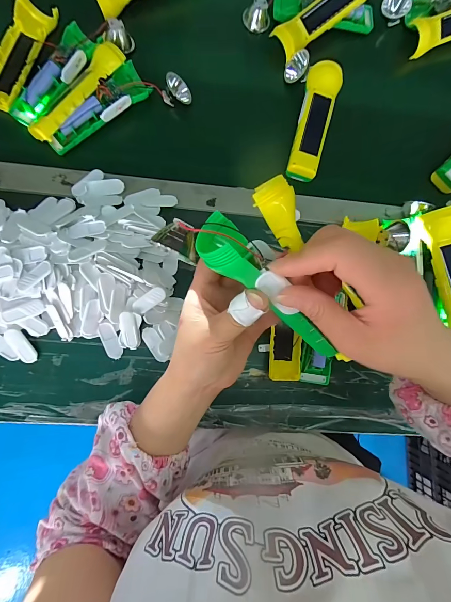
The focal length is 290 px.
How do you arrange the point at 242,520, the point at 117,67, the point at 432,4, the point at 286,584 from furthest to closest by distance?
the point at 432,4
the point at 117,67
the point at 242,520
the point at 286,584

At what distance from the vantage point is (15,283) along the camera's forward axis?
35.8cm

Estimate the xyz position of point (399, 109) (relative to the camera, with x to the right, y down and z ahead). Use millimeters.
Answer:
(333, -365, 564)

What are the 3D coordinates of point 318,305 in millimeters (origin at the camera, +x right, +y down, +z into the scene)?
(62, 3, 197)

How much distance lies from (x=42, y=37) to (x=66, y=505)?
2.033ft

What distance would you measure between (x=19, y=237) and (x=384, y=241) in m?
0.473

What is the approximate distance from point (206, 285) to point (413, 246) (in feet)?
1.019

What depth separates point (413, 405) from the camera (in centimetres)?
26.5

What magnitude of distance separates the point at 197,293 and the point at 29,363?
270 millimetres

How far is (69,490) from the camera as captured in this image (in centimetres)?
30.1

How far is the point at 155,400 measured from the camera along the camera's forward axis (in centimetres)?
27.1

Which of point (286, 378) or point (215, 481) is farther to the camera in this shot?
point (286, 378)

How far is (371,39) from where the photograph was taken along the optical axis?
1.699ft

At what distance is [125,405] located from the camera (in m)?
0.312

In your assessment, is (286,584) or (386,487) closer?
(286,584)

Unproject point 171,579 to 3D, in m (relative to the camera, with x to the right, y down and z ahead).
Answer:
(-0.035, 0.180, 0.191)

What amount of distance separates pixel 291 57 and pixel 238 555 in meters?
0.623

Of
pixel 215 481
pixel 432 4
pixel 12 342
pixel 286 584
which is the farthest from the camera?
pixel 432 4

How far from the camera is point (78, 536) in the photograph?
27.5 centimetres

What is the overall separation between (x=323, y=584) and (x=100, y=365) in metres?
0.313

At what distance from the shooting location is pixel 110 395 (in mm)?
382

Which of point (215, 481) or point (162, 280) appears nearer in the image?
point (215, 481)

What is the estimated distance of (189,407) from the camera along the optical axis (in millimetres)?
258
